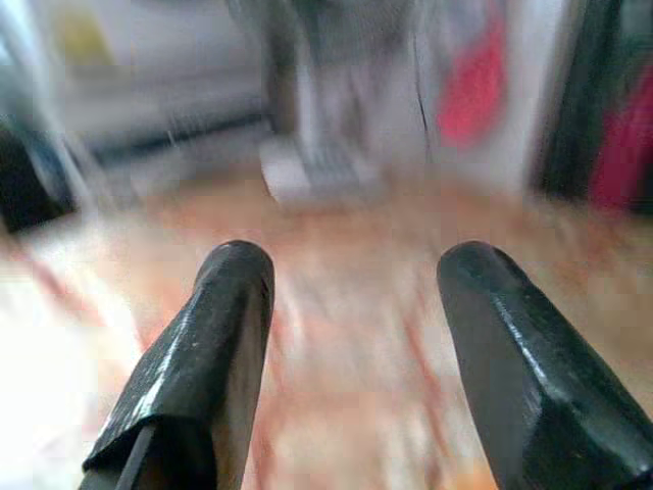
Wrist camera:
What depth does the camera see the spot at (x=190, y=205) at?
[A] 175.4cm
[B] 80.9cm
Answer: [B]
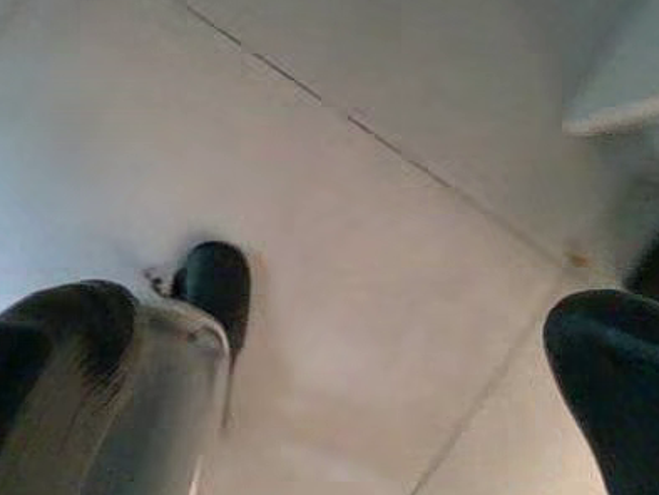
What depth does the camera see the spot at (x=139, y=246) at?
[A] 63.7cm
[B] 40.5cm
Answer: [A]
